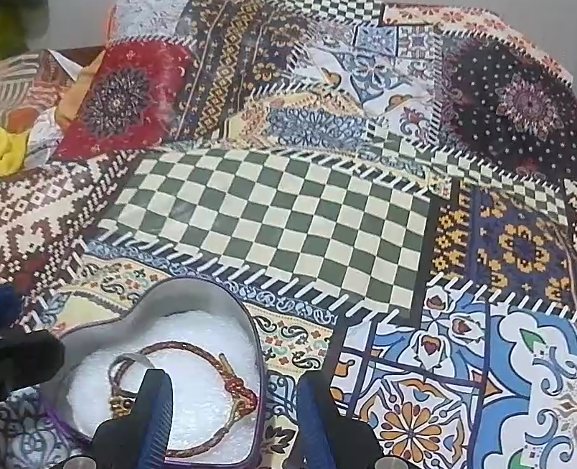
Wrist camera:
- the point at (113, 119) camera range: 56.3 cm
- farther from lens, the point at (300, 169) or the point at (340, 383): The point at (300, 169)
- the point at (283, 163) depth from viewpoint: 30.9 cm
